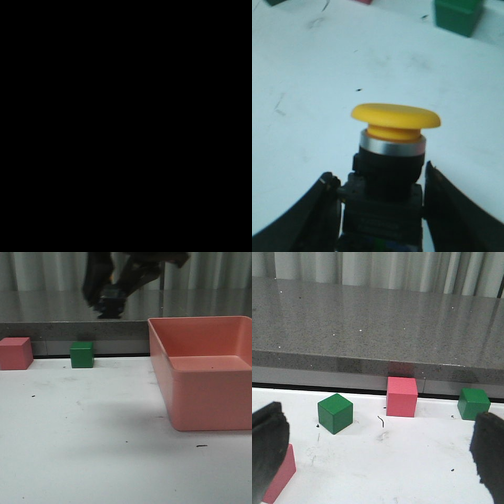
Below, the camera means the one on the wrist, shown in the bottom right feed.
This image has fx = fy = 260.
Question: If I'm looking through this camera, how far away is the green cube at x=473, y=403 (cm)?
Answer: 51.8 centimetres

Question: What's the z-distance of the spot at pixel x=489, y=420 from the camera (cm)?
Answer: 8.8 centimetres

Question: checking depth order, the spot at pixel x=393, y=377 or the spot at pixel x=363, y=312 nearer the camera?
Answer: the spot at pixel x=393, y=377

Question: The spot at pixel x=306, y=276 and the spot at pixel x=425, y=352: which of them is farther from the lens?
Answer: the spot at pixel x=306, y=276

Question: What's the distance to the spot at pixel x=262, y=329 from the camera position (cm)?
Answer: 62.9 centimetres

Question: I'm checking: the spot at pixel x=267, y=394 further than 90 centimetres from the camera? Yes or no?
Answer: no

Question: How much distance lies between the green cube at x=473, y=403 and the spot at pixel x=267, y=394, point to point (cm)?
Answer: 43.6 centimetres

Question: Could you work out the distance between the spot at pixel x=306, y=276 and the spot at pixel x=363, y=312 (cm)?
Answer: 45.7 centimetres

